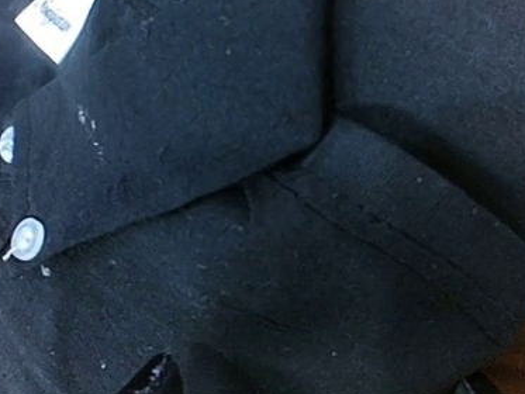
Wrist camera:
**Question:** Suppose the image is mirrored so that its left and right trade places. Is the small pale button at x=6, y=141 then on the right or left side?
**Answer:** right

**Question:** Which side of centre, right or left, is the only one the round white button at x=28, y=237 is absent from?
**Answer:** right

**Question:** In the picture, is moving to the small pale button at x=6, y=141 from the centre a move away from or towards the left edge?
**Answer:** towards

